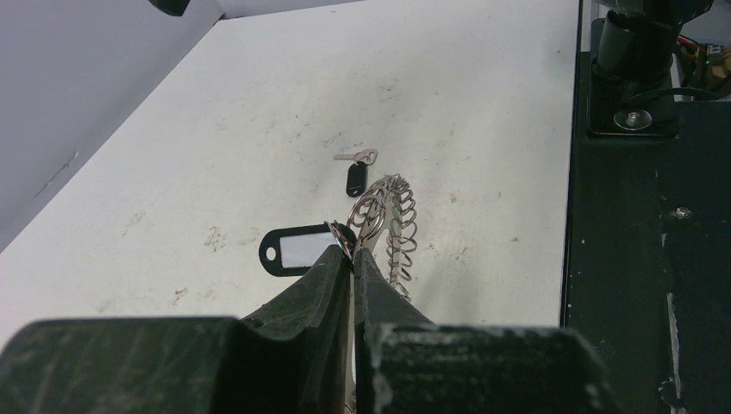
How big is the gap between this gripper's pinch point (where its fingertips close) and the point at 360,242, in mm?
8

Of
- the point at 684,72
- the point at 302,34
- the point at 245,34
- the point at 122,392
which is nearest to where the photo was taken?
the point at 122,392

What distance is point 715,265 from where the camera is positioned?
0.860 feet

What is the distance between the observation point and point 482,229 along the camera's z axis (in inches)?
13.15

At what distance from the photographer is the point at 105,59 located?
662 mm

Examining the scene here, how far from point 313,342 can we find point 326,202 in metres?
0.34

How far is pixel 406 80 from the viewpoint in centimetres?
49.6

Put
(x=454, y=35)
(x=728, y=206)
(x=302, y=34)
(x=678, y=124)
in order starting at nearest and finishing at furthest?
(x=728, y=206)
(x=678, y=124)
(x=454, y=35)
(x=302, y=34)

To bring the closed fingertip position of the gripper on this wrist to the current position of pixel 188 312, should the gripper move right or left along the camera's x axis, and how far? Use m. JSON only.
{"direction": "left", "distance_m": 0.169}

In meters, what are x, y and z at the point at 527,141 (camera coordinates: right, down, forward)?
(0.167, -0.071, 0.379)

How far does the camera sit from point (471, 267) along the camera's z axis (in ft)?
1.03

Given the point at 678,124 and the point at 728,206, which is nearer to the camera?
the point at 728,206

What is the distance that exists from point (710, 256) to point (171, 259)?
49.4 cm

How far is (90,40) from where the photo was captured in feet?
2.08

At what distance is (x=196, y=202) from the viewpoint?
47.0cm

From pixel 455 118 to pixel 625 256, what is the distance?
0.733 ft

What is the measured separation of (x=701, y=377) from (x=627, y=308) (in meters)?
0.05

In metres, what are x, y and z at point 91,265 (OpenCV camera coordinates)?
(-0.335, 0.066, 0.455)

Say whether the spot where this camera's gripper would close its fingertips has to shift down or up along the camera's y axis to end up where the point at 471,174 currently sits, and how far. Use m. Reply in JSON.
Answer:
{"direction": "up", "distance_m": 0.054}

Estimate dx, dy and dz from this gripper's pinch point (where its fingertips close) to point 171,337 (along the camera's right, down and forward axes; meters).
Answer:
(-0.012, -0.006, -0.117)

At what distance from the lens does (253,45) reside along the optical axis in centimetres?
69.9

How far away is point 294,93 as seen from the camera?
1.826ft

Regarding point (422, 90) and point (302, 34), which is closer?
point (422, 90)

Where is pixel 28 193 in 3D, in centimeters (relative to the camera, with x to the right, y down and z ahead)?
(-53.3, -2.9, 58.7)

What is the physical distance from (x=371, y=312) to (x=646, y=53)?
403 mm

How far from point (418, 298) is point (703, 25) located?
44.4cm

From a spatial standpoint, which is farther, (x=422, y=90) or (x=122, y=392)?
(x=422, y=90)
